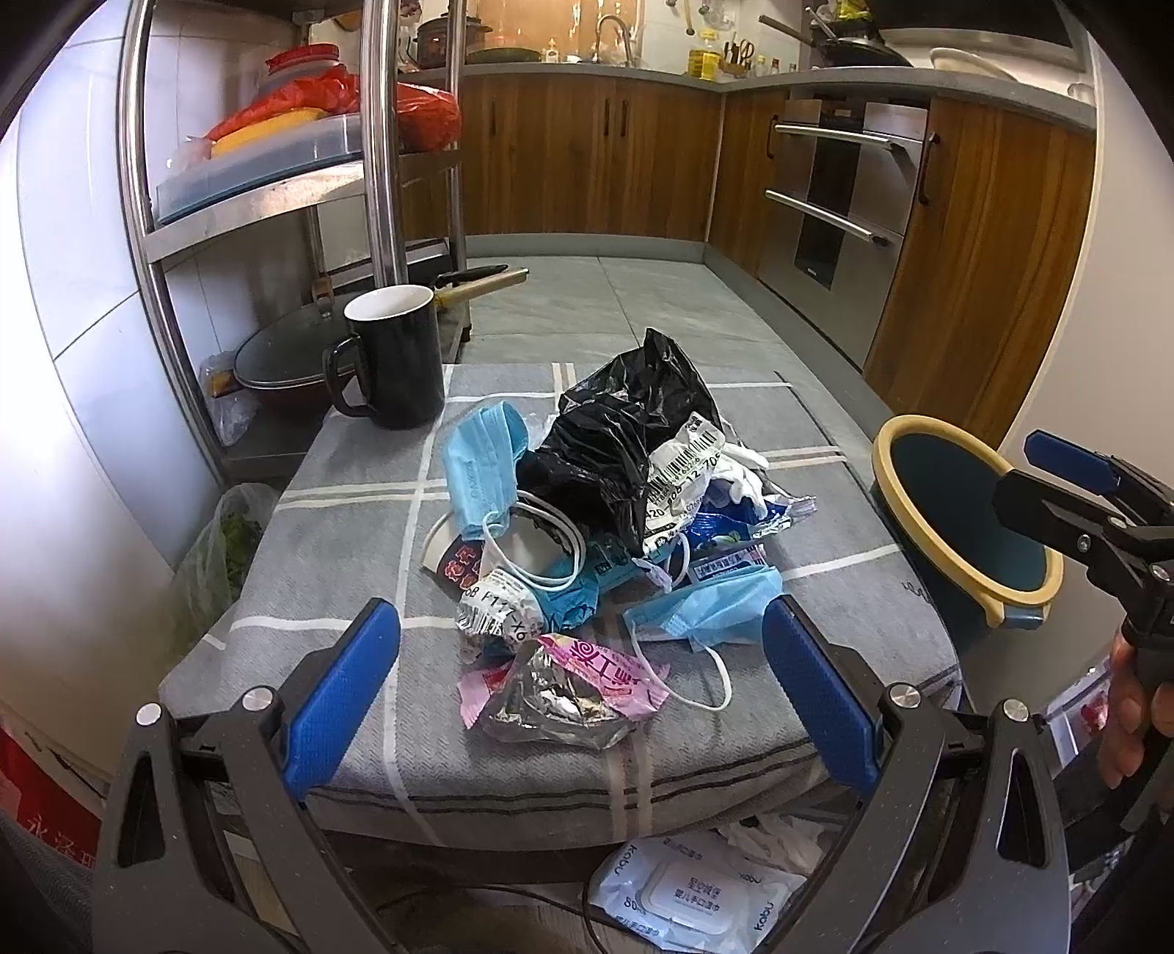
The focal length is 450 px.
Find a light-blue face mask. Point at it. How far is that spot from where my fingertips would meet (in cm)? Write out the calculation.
Where the fingertips would meet: at (581, 598), depth ≈ 13.1 cm
Light-blue face mask: at (483, 448), depth ≈ 26.3 cm
Forward = object depth - fingertip depth = 26.3 - 13.1 = 13.2 cm
Right of the fingertips ≈ -5.8 cm
Down from the fingertips ≈ -5.4 cm
Total distance = √(forward² + right² + down²) = √(13.2² + (-5.8)² + (-5.4)²) = 15.4 cm
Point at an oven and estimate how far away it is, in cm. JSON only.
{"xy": [845, 157], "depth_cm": 69.0}
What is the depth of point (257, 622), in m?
0.231
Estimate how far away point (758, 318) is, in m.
1.262
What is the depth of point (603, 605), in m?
0.267
